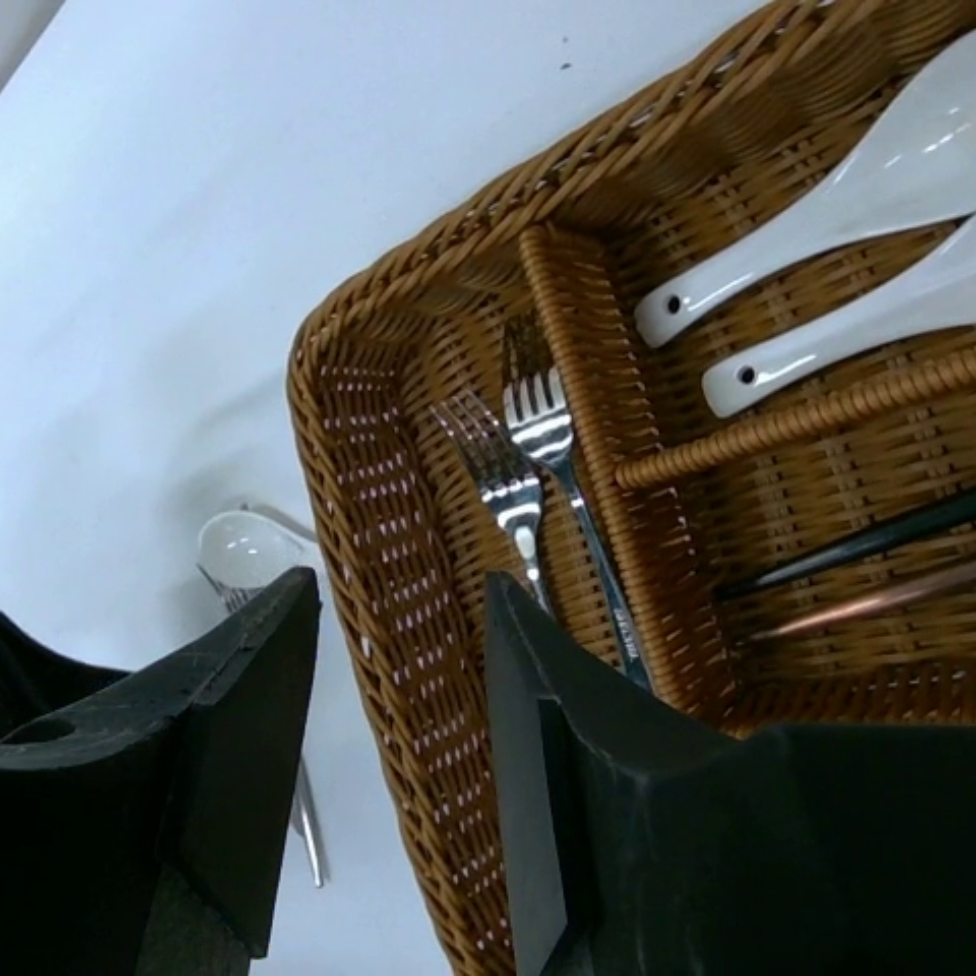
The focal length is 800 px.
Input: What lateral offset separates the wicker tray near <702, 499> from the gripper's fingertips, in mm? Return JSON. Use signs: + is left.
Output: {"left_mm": -102}
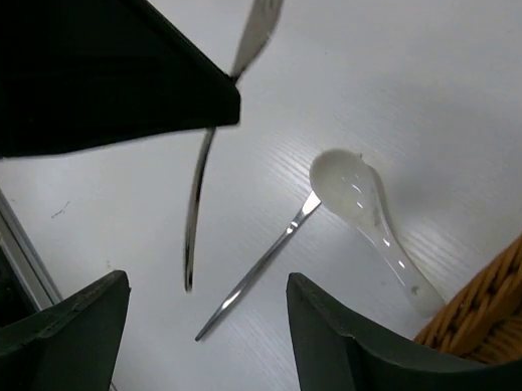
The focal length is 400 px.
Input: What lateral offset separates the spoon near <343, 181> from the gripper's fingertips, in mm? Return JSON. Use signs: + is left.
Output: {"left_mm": -98}
